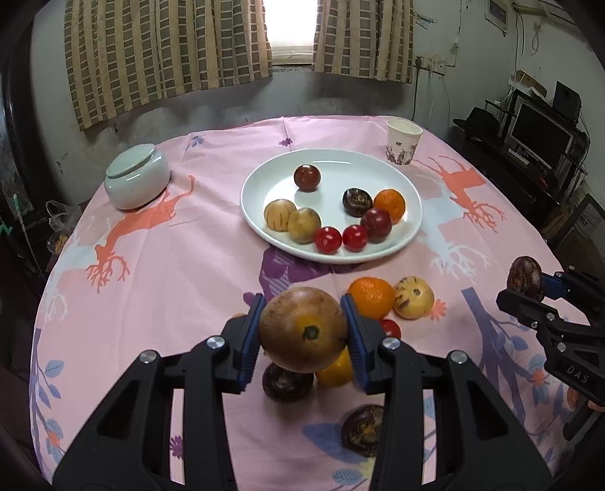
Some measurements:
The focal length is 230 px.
<question>Need depth of the worktop at (182, 264) from the camera.</question>
<answer>0.26 metres</answer>
<question>Estimate the true distance between the spot at (455, 184) and the round brown fruit at (304, 334).</question>
<answer>0.43 metres</answer>
<question>From the camera's point of view, which is nearer: the paper cup at (404, 142) or the round brown fruit at (304, 334)?</question>
<answer>the round brown fruit</answer>
